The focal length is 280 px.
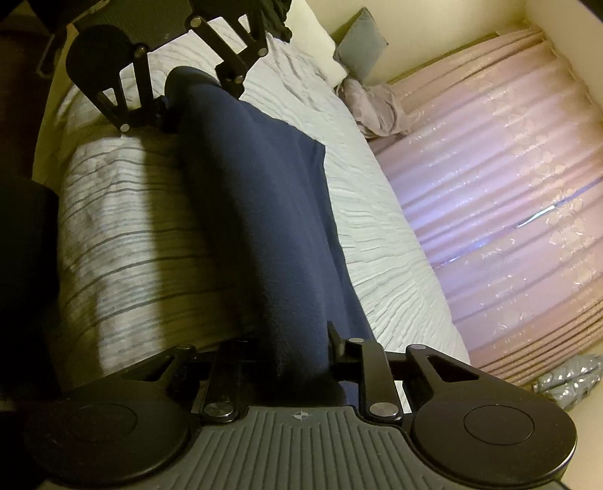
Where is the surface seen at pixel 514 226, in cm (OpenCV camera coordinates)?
(150.0, -23.6, 149.8)

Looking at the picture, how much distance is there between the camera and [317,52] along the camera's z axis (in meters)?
1.265

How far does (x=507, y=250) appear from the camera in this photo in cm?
154.2

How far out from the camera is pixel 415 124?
1782 millimetres

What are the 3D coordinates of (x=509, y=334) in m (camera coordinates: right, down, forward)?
(1.543, 0.544, 1.553)

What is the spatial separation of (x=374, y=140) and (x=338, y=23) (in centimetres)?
94.8

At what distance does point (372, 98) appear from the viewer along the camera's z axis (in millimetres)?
1822

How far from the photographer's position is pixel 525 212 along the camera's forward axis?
1.441m

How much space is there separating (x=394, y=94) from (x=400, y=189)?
0.823 meters

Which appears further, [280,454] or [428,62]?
[428,62]

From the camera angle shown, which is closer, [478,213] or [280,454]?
[280,454]

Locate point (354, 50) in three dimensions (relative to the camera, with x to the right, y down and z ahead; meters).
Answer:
(0.356, -1.336, 1.372)

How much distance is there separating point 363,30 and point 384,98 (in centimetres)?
67.1

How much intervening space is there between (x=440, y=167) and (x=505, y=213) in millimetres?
581

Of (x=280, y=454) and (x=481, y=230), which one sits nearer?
(x=280, y=454)

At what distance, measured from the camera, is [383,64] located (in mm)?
1652

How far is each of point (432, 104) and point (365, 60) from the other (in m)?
0.633

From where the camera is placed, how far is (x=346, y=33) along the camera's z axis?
4.087ft

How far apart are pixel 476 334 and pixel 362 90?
1.918 meters

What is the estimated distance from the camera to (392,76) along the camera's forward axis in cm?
180.3

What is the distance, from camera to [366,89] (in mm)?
1775
